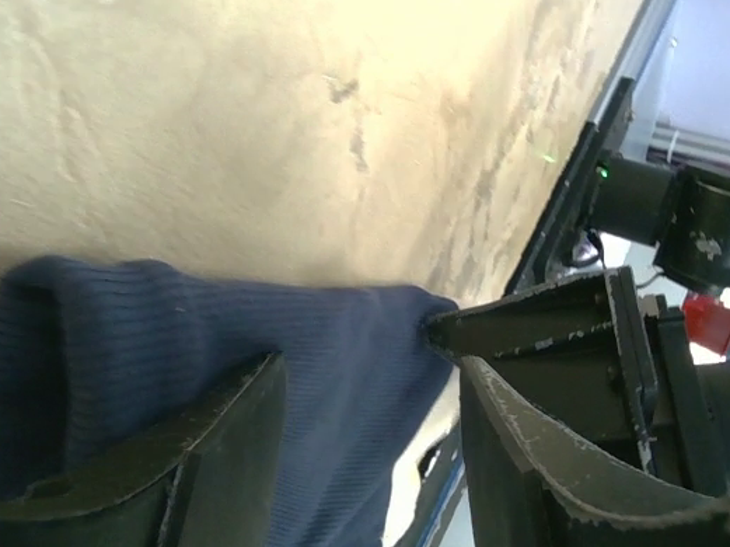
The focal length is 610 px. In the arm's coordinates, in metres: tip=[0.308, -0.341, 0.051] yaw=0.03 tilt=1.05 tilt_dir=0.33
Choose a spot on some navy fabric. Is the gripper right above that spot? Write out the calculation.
Navy fabric: pixel (107, 341)
Going straight down, the gripper lands at: (281, 324)
Error right in the image ≈ -0.049 m
Error up in the image ≈ 0.031 m, ignoring height (the point only appears below the landing spot because of the viewpoint)
Image right, in the arm's axes = (cos(yaw), sin(yaw)) = (cos(0.03), sin(0.03)) = (1.000, 0.030)
Image up, in the arm's axes = (-sin(yaw), cos(yaw)) = (-0.030, 1.000)
Move = error right × image right + error up × image up = -0.049 × (1.000, 0.030) + 0.031 × (-0.030, 1.000) = (-0.050, 0.030) m
Target = tip + move = (0.308, -0.341) + (-0.050, 0.030) = (0.258, -0.311) m
Distance to move = √((-0.050)² + 0.030²) = 0.058 m
Lined up (within 0.02 m)? 0.058 ≥ 0.02, so no
